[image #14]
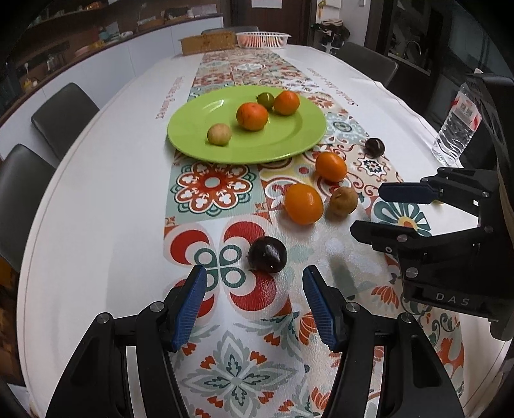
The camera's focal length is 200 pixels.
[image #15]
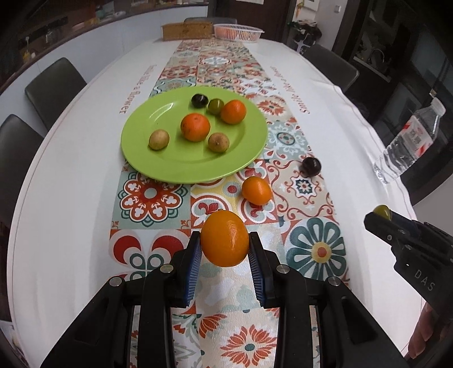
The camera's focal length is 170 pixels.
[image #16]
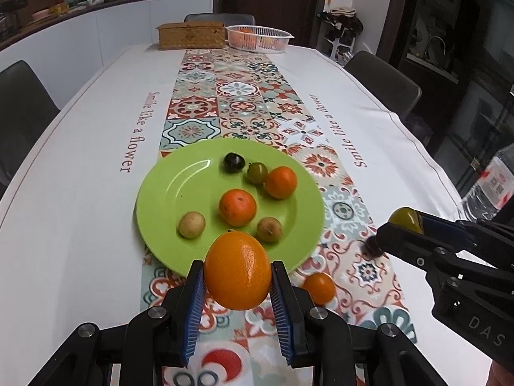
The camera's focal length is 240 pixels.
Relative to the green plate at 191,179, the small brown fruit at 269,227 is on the right in the image.
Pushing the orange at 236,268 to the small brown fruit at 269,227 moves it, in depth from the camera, farther
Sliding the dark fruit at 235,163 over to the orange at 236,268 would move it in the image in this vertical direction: down.
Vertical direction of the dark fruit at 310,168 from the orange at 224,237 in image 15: up
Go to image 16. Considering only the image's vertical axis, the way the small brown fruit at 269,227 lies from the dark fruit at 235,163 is down.
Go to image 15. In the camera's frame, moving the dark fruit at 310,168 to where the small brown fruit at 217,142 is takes 12.9 centimetres left, 2.8 centimetres up and 1.1 centimetres back.
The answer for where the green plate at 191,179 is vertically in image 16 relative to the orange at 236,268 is up.
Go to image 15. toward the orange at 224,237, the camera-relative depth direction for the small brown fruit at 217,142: closer
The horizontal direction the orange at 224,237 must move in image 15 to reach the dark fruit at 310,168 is right.
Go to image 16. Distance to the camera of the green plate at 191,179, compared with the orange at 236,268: farther.
